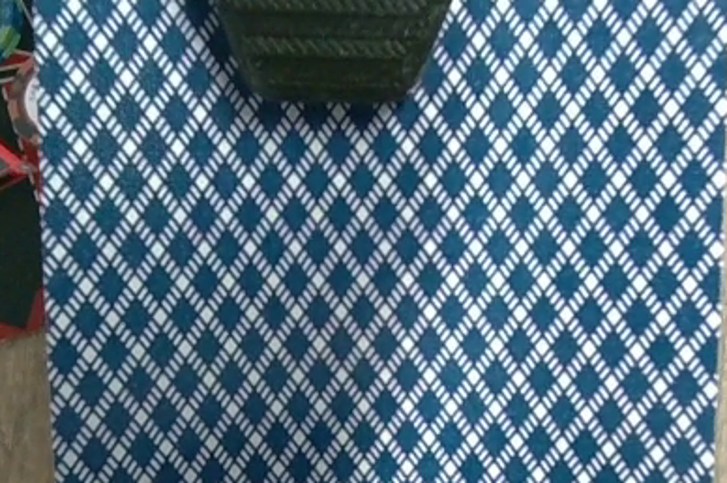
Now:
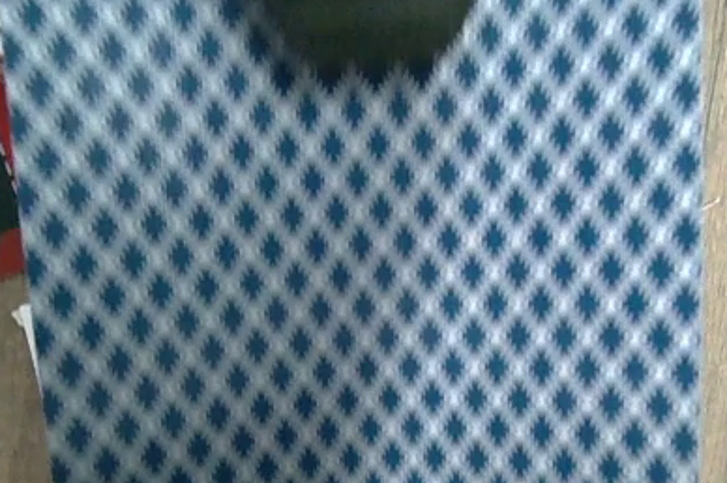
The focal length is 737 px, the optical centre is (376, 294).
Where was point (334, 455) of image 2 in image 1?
moved
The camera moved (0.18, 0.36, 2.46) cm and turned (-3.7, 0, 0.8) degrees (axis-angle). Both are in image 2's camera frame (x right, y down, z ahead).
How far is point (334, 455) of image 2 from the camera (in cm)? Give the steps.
Match in image 1: it moved, so can't triangulate
Depth ≈ 6.7 cm
